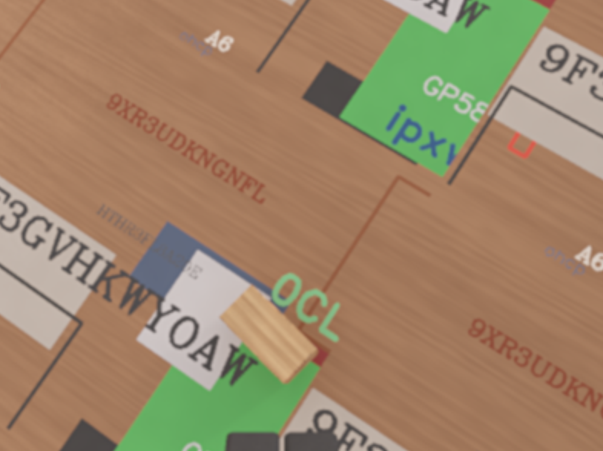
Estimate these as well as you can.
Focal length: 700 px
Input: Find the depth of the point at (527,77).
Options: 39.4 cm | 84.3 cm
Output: 39.4 cm
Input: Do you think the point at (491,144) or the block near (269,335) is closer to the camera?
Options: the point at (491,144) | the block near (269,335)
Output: the block near (269,335)
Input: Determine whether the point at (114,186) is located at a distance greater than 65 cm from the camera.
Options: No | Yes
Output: No
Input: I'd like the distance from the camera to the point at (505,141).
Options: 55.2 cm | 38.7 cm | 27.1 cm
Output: 38.7 cm
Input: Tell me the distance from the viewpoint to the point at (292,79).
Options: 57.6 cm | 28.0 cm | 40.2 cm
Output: 40.2 cm
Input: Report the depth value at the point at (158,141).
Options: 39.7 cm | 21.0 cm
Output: 39.7 cm
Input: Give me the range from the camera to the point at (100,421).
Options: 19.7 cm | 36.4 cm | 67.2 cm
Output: 36.4 cm
